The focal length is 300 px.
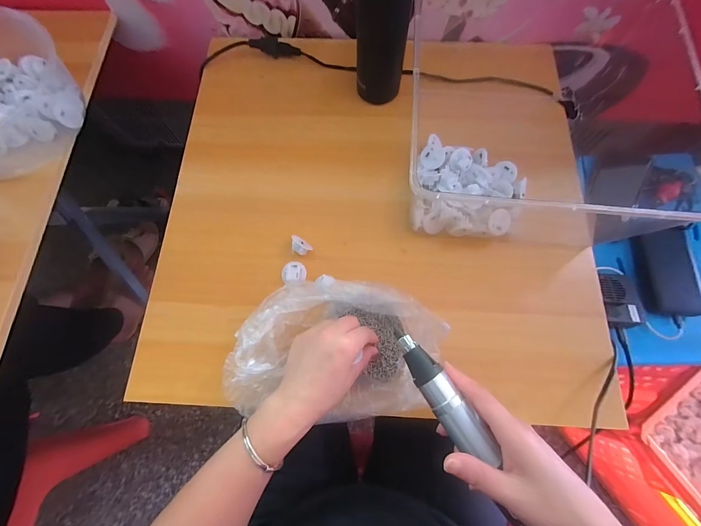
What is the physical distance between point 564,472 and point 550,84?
0.597 metres

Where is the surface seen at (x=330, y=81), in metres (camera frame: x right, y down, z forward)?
(-0.036, -0.326, 0.541)

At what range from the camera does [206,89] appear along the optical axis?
20.17 inches

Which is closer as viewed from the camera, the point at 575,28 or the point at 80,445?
the point at 575,28

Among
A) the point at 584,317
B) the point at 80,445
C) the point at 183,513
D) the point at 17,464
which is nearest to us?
the point at 183,513

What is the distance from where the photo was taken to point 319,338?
303mm

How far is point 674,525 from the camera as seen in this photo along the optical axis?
0.658 meters

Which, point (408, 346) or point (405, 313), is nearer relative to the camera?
point (408, 346)

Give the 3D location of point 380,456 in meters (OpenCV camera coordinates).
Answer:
(0.044, 0.290, 0.451)

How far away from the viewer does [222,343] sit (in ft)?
1.340

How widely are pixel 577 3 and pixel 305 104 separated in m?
0.506

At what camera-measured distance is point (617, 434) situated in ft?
1.988

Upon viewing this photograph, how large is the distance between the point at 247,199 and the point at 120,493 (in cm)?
90.2

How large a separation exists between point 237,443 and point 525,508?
0.243 meters

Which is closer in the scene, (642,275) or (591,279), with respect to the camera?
(591,279)

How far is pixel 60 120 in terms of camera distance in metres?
0.433

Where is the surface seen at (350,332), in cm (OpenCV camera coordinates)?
(0.0, 7.2, 31.1)

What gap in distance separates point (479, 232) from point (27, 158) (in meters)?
0.662

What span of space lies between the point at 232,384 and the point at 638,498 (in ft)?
3.218

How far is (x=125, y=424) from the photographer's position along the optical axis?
0.800 m

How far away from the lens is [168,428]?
817 mm

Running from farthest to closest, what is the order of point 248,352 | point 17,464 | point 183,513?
point 17,464 → point 248,352 → point 183,513

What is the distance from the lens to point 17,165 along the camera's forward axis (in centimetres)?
43.6
